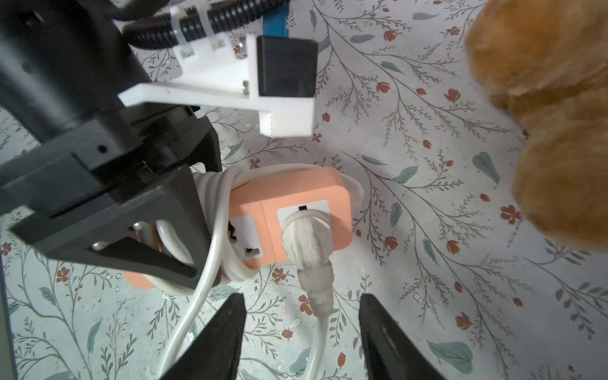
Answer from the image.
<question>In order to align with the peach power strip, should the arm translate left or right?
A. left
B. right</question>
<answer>A</answer>
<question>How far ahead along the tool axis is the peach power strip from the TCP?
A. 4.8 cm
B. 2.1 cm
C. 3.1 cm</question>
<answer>A</answer>
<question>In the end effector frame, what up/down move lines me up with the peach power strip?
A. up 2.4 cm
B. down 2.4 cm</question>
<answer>A</answer>
